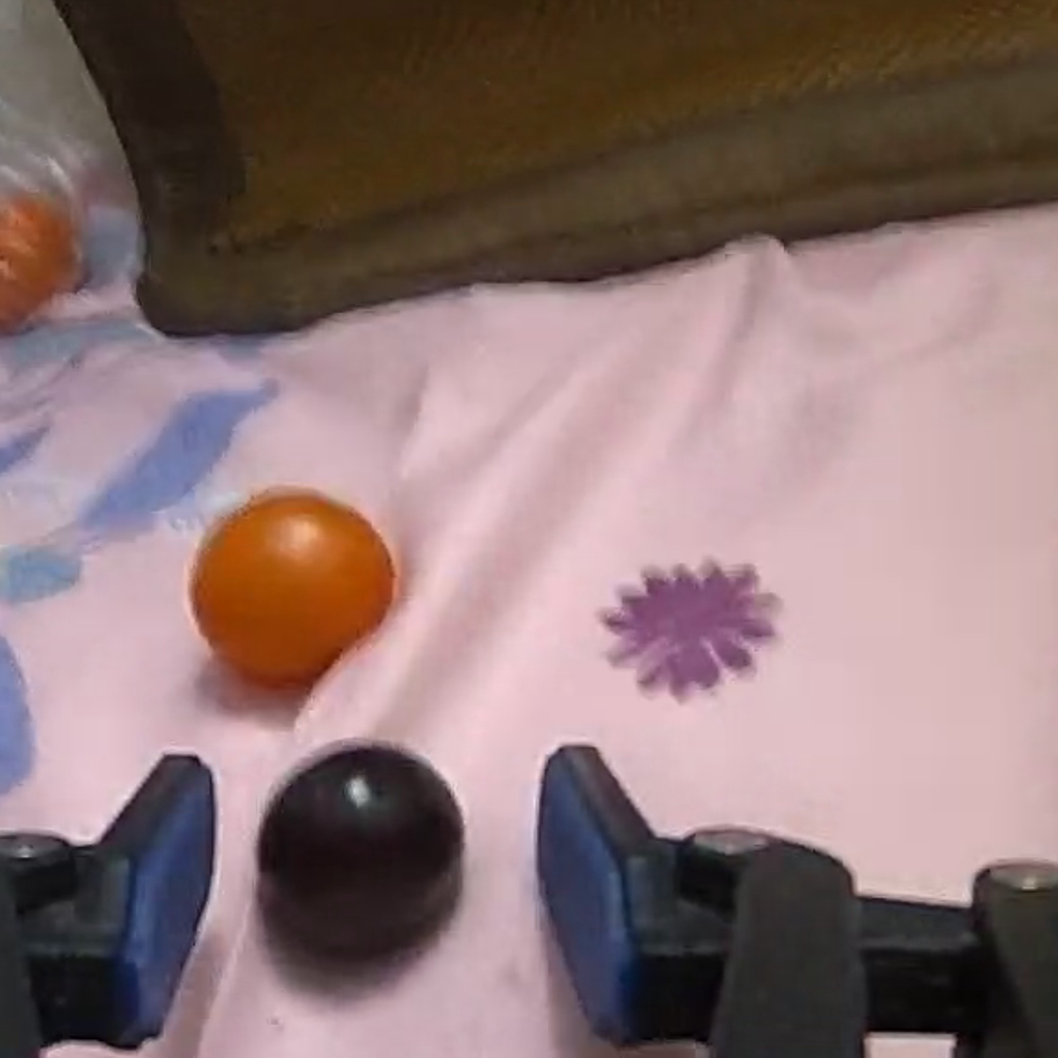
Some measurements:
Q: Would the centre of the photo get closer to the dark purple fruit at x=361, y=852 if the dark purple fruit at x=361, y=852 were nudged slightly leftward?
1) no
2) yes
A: 1
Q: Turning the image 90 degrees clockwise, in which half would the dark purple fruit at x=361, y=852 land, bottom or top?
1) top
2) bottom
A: 1
